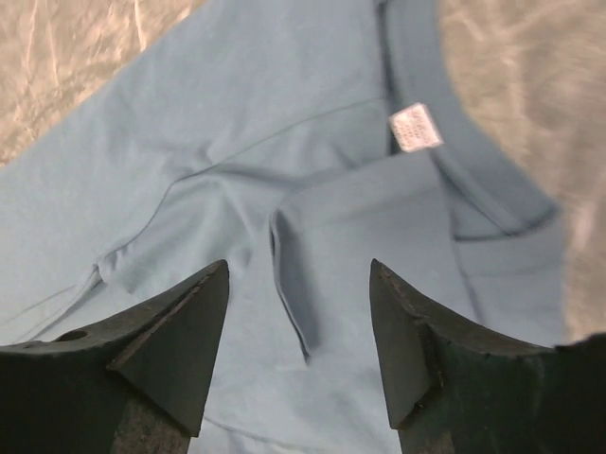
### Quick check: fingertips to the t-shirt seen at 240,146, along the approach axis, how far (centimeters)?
11.3 centimeters.

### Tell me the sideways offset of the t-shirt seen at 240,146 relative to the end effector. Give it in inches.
1.6 inches to the left.

